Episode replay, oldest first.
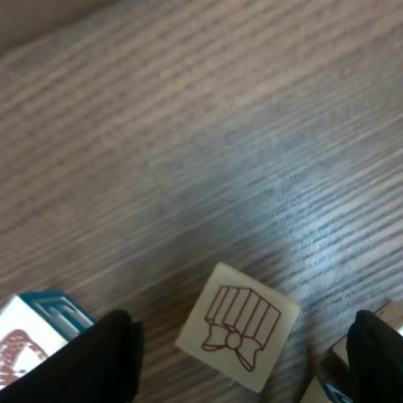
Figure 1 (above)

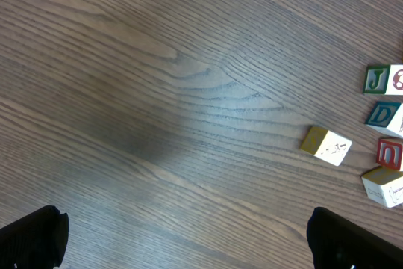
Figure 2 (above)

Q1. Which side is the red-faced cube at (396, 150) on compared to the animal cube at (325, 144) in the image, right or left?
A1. Right

